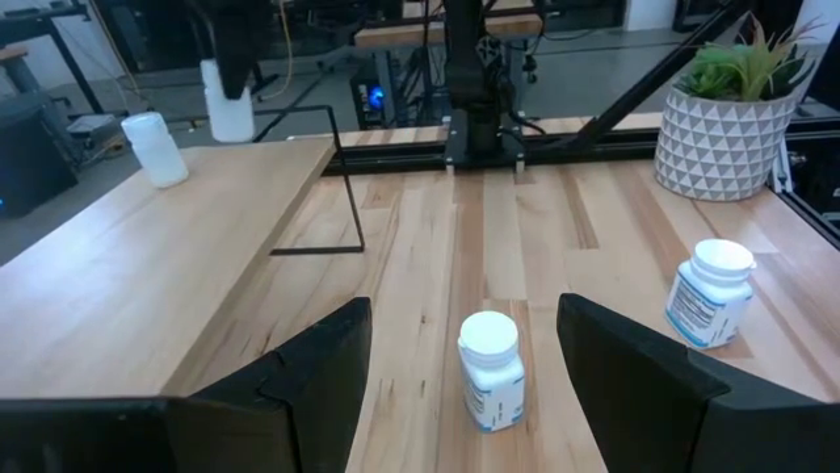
If this photo were flipped top-to-bottom, would the small white-capped medicine bottle at column 155, row 150 be to the left or right of the white bottle at column 488, row 342? -> Left
A stop to keep the small white-capped medicine bottle at column 155, row 150 from being shoved away by the gripper should go on which side of the small white-capped medicine bottle at column 155, row 150, right or left, in the camera's view? -> Left
